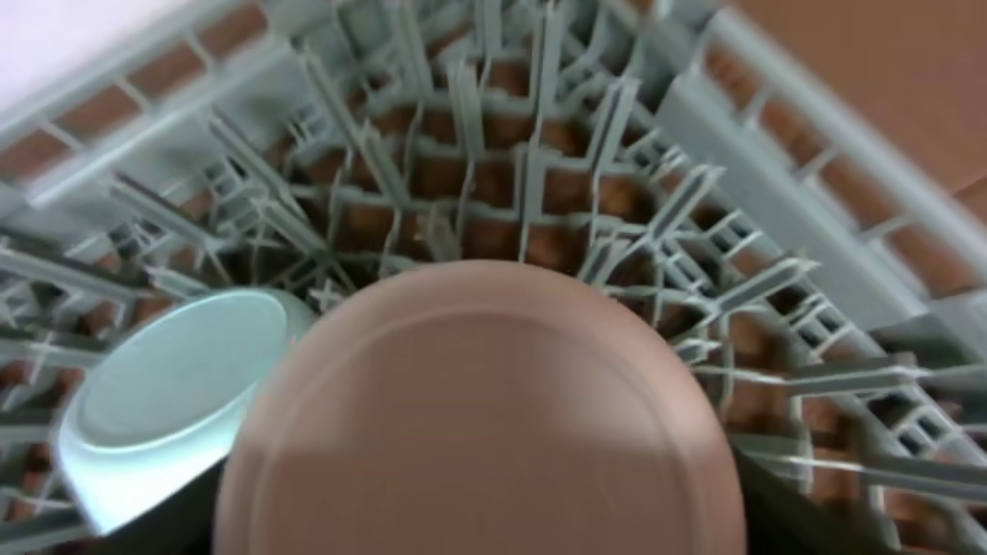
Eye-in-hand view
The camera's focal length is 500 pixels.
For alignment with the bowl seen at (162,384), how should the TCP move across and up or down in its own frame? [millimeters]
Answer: Left: 124 millimeters; down: 45 millimeters.
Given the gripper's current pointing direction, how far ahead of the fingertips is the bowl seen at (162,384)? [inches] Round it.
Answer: 3 inches.
